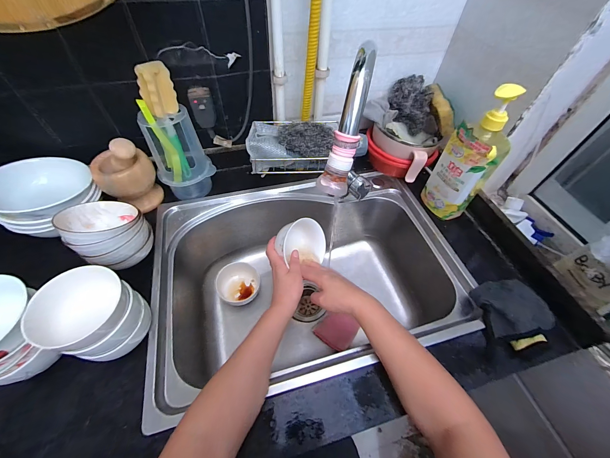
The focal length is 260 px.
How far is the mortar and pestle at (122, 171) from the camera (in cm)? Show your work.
Endpoints: (100, 153), (157, 207)
True size ~ 15.8 cm
Size in pixels = sqrt((157 - 100)**2 + (207 - 153)**2) = 79 px
Distance from the camera = focal length * true size / size in pixels = 260 * 15.8 / 79 = 52.0 cm
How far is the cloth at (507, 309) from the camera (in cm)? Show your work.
Endpoints: (489, 281), (523, 336)
True size ~ 11.4 cm
Size in pixels = sqrt((523 - 489)**2 + (336 - 281)**2) = 65 px
Distance from the camera = focal length * true size / size in pixels = 260 * 11.4 / 65 = 45.6 cm
